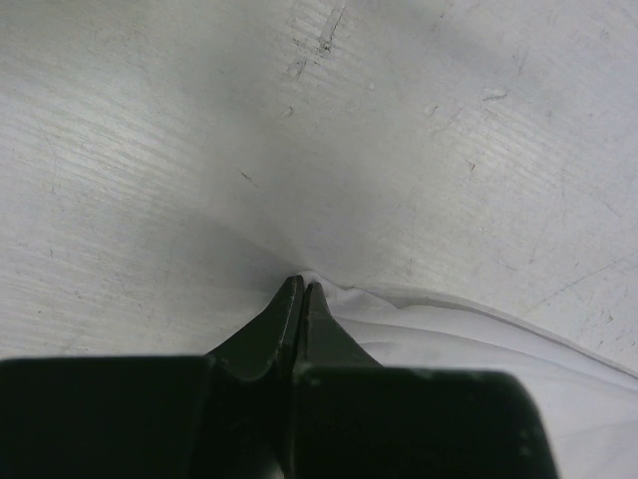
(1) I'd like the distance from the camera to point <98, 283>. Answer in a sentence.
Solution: Seen from the camera, point <98, 283> lies at a depth of 0.136 metres.
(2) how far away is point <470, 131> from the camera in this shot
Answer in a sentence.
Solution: From where the picture was taken, point <470, 131> is about 0.134 metres away.
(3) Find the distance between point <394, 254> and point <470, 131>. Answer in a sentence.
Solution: The real-world distance between point <394, 254> and point <470, 131> is approximately 0.052 metres.
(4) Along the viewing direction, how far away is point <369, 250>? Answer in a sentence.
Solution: Point <369, 250> has a depth from the camera of 0.150 metres.
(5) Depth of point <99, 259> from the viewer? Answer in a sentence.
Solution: From where the picture was taken, point <99, 259> is about 0.132 metres away.
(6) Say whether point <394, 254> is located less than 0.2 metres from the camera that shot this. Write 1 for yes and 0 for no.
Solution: 1
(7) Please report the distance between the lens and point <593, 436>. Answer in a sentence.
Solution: The depth at point <593, 436> is 0.246 metres.
